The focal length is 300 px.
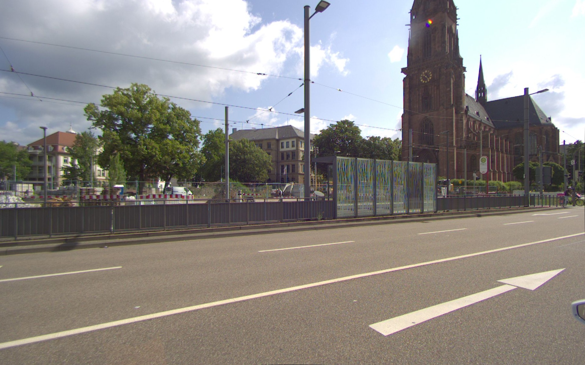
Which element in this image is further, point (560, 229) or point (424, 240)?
point (560, 229)

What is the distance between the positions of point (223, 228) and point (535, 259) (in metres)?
8.40

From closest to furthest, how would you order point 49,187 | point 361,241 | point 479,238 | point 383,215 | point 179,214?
point 361,241
point 479,238
point 179,214
point 383,215
point 49,187

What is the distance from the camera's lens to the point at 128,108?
2392 inches

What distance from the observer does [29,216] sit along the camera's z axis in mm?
7885

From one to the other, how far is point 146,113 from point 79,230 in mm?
50671

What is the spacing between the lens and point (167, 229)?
9.53 meters

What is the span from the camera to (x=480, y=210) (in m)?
19.1

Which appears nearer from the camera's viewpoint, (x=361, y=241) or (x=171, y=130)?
(x=361, y=241)

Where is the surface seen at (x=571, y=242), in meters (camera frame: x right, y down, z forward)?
(7.40, 1.48, 8.02)

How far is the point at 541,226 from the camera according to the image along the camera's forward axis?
38.1ft

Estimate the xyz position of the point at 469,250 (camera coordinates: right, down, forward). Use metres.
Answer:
(3.95, 1.45, 6.81)

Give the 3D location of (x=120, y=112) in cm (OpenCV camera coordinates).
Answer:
(-3324, -1326, 5731)

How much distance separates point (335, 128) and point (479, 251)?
229ft

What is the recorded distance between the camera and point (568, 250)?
7.00m

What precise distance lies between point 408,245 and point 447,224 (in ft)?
19.4

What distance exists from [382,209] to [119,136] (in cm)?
5211

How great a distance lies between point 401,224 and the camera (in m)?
12.7

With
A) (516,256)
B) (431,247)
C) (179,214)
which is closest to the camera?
(516,256)

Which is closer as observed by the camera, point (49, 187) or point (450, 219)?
point (450, 219)

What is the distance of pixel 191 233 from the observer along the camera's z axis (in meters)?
9.44

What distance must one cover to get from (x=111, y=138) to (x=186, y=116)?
1932cm

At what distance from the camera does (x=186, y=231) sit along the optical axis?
31.3ft
